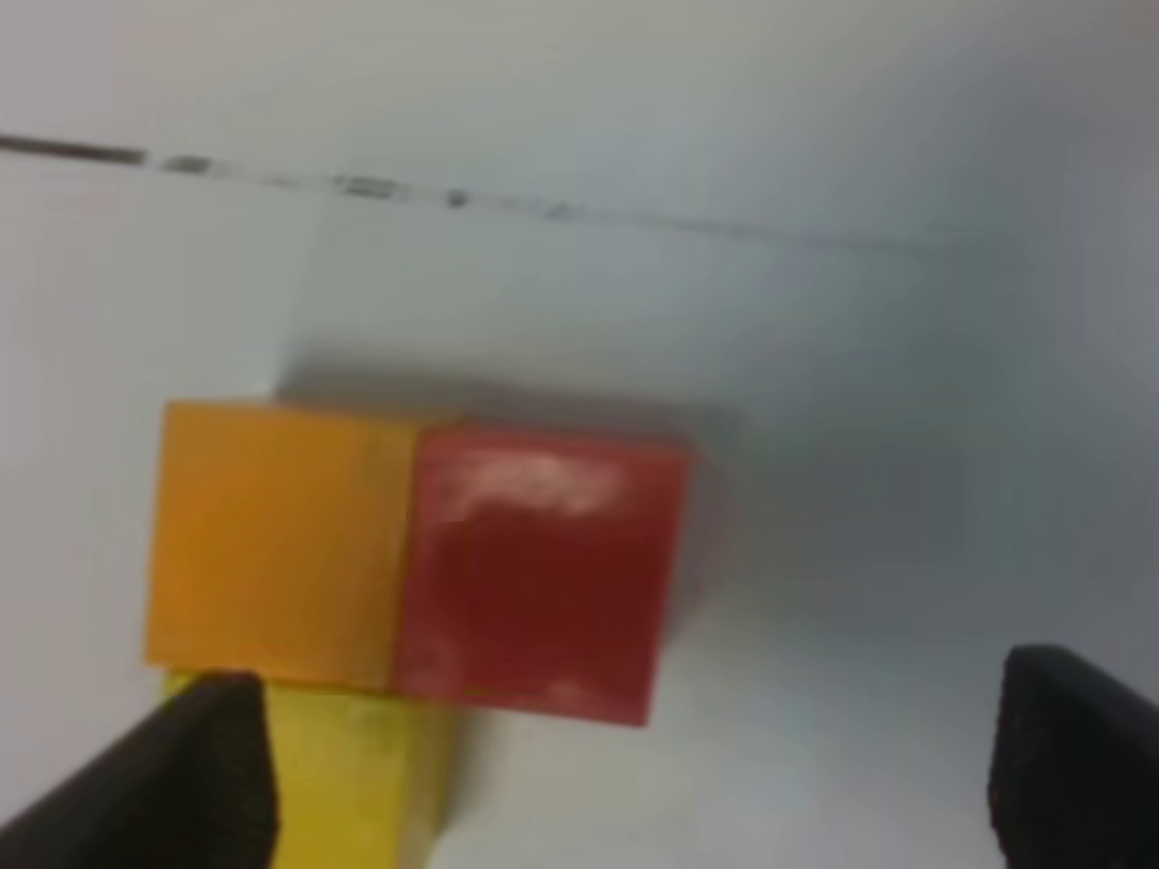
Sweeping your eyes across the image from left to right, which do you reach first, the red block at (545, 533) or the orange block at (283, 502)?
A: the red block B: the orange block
B
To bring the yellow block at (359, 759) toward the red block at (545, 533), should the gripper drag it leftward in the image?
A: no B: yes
A
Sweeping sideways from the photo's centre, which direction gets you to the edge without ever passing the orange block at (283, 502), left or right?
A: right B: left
A
